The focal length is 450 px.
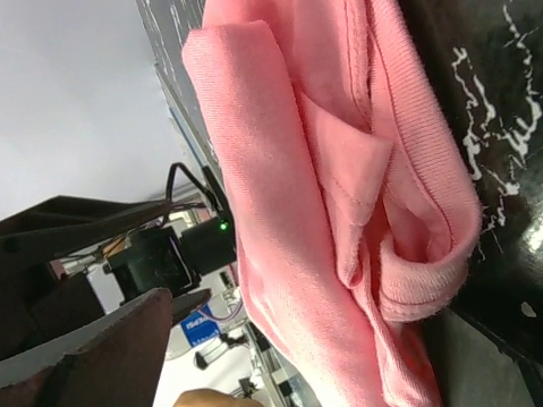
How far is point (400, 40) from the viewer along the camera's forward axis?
0.10 m

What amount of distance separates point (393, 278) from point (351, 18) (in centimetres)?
6.1

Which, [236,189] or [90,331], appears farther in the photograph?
[236,189]

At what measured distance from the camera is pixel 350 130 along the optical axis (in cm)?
10.3

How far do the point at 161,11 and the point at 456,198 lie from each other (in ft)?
1.30

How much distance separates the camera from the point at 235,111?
4.50 inches

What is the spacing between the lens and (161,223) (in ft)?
1.76

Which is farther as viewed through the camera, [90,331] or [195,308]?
[195,308]

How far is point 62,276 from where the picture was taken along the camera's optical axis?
0.28 metres

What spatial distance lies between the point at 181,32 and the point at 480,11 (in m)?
0.33

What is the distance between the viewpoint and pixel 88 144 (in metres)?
0.76

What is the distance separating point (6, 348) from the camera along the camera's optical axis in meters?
0.23

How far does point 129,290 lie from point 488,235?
465 millimetres

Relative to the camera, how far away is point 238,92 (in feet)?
0.37

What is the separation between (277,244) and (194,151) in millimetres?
560

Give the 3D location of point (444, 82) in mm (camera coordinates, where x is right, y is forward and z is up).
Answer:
(38, 97, 27)

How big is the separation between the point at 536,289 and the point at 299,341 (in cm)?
6.7

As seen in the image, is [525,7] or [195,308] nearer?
[525,7]

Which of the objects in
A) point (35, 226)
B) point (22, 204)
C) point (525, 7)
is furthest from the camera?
point (22, 204)

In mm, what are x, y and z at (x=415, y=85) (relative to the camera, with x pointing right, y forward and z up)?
(31, 95, 25)

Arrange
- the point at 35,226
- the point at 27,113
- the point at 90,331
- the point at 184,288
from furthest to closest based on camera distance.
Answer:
1. the point at 27,113
2. the point at 184,288
3. the point at 35,226
4. the point at 90,331

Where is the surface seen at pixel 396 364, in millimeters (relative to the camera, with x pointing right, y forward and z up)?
(34, 117, -44)

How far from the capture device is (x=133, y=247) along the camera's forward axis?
507 mm
